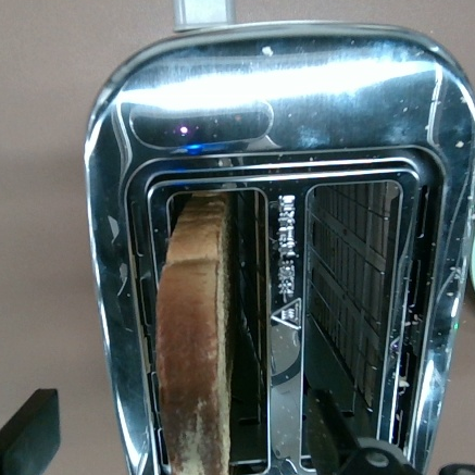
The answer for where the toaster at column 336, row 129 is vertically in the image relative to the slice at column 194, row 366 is up.
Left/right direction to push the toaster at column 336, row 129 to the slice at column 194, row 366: left.
